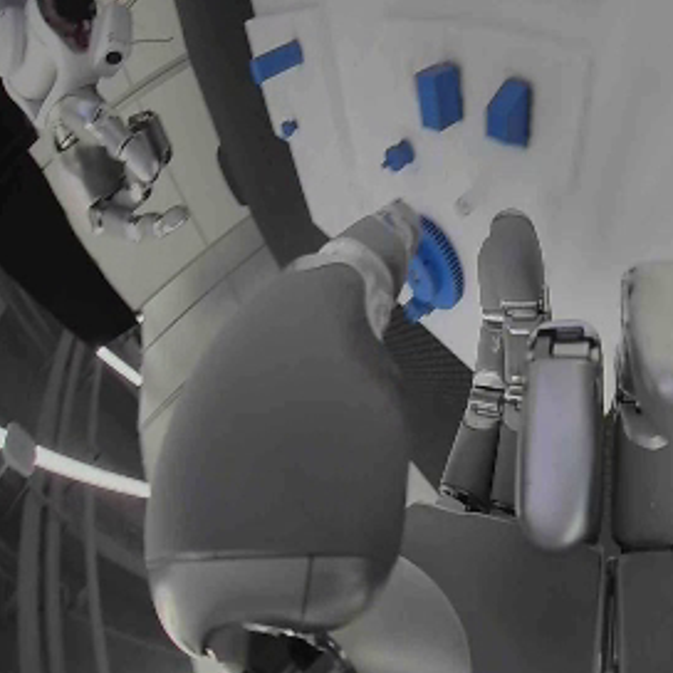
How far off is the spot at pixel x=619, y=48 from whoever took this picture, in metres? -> ~0.063 m
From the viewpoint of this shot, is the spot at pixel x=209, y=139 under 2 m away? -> Yes
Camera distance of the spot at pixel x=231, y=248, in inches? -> ~96.6 in
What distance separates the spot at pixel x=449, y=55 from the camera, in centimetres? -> ~12.0 cm
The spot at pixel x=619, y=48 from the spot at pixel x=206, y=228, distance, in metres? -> ~2.156 m
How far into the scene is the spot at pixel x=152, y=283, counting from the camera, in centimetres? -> ~193.2 cm
